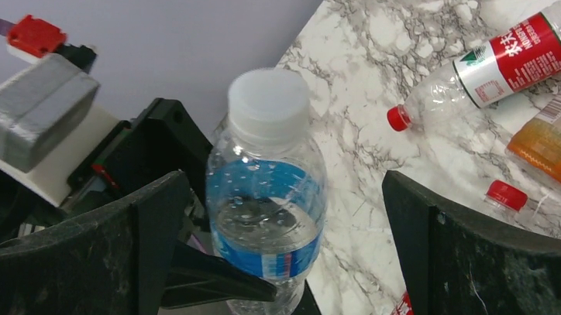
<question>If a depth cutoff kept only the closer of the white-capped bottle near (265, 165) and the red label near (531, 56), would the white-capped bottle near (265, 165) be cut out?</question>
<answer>No.</answer>
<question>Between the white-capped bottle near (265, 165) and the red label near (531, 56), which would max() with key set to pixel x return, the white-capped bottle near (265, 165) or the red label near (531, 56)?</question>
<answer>The red label.</answer>
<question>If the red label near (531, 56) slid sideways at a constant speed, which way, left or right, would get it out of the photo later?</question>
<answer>Left.</answer>
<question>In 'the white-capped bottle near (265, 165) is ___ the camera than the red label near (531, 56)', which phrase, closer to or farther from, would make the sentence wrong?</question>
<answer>Farther from.</answer>
